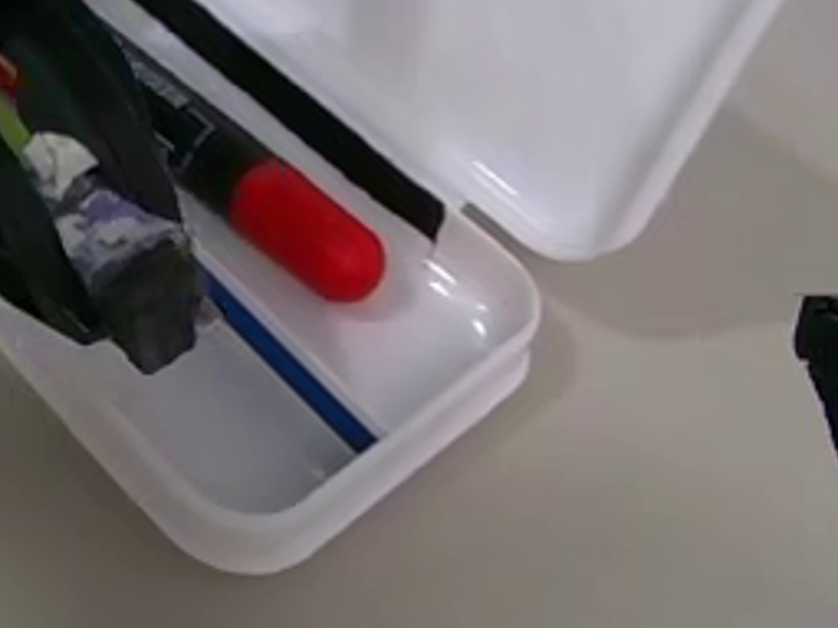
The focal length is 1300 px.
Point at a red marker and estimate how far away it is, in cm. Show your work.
Position in the image: (225, 169)
Edge pixels: (212, 207), (261, 146)
Apparent size = √((261 − 212)² + (207 − 146)²) = 78 px
Actual size ≈ 1.6 cm
Depth = focal length × actual size / apparent size = 1300 × 1.6 / 78 = 26.7 cm
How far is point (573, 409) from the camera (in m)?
0.24
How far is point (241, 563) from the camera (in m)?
0.22
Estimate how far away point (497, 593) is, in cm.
22.0
